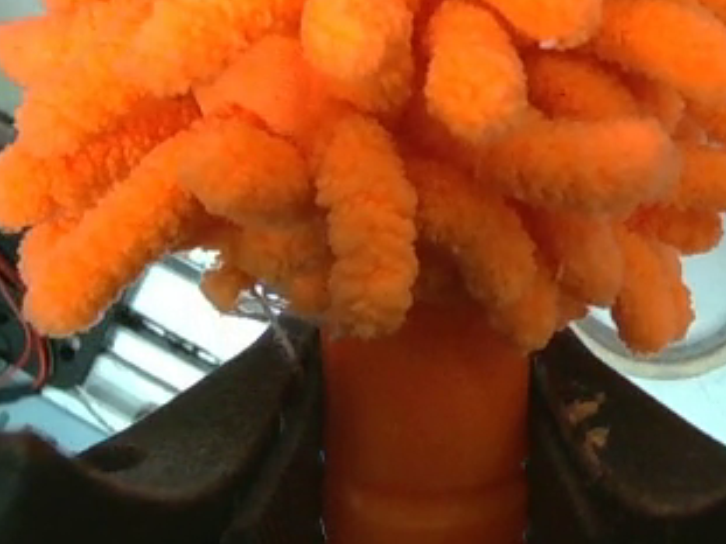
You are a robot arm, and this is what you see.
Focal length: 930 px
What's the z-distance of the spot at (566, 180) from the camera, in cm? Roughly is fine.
About 8 cm.
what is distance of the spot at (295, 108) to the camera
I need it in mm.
Roughly 83 mm from the viewpoint.
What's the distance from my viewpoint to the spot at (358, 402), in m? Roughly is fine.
0.10 m from the camera.
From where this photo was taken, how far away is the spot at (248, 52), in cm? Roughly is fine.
8 cm from the camera.
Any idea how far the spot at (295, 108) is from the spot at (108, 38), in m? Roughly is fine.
It's about 0.02 m.
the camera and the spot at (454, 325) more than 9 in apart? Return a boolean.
False
